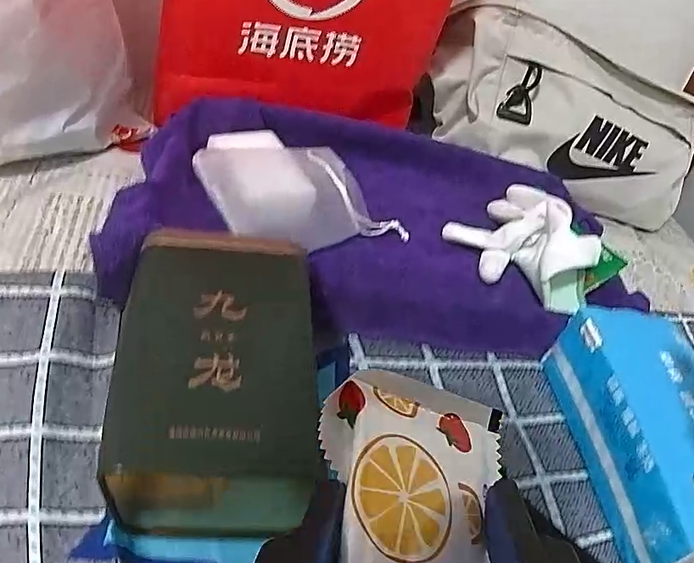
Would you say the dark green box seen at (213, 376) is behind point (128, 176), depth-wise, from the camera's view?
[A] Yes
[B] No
B

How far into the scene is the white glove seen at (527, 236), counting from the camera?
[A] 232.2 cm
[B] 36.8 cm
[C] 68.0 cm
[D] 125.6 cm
B

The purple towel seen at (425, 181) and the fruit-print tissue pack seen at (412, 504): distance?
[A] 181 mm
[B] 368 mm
B

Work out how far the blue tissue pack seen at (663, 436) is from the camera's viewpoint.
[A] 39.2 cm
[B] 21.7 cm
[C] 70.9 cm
B

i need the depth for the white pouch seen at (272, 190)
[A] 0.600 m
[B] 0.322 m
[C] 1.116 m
B

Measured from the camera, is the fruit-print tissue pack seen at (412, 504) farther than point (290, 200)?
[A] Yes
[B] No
B

